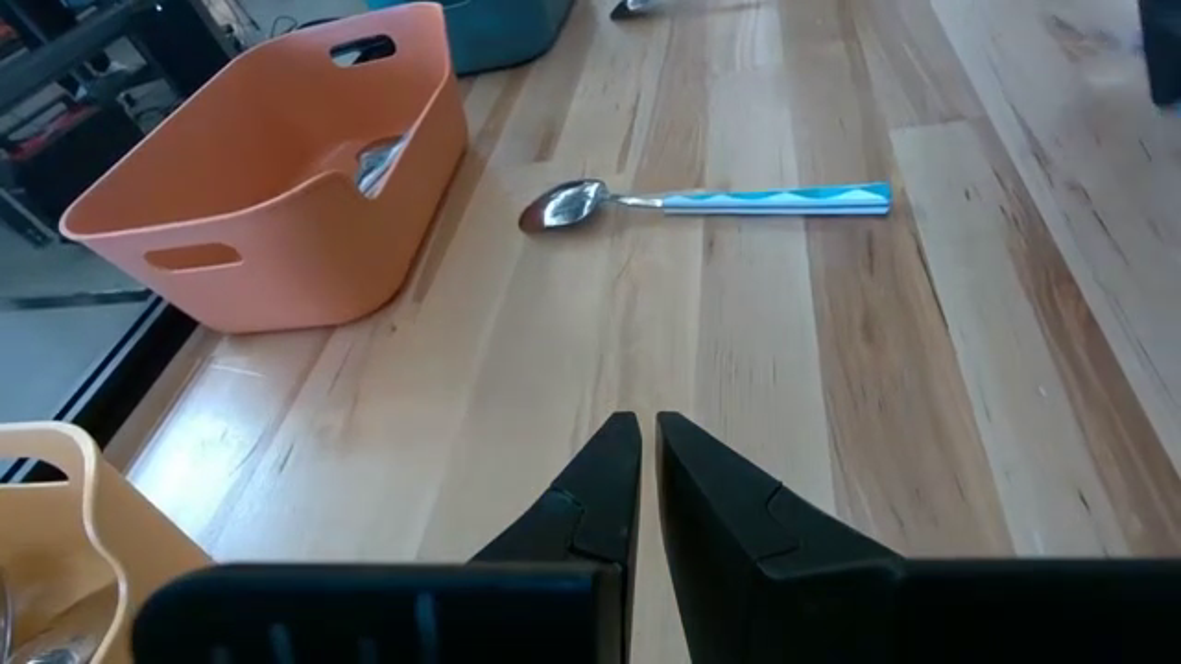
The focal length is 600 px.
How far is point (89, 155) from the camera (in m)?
2.327
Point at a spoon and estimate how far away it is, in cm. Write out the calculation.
Pixel: (567, 203)
Endpoints: (525, 207), (890, 189)
Size in the image = √((890 − 525)² + (207 − 189)²) = 365 px
Physical size ≈ 17.6 cm
Depth = focal length × physical size ÷ size in the image = 600 × 17.6 ÷ 365 = 28.9 cm
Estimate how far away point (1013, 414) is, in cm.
18.3
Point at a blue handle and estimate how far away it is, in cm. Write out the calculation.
Pixel: (855, 200)
Endpoints: (663, 199), (890, 199)
Size in the image = 890 − 663 = 227 px
Physical size ≈ 10.0 cm
Depth = focal length × physical size ÷ size in the image = 600 × 10.0 ÷ 227 = 26.4 cm
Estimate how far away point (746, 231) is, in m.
0.268
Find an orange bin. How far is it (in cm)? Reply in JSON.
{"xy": [198, 237], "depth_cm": 23.8}
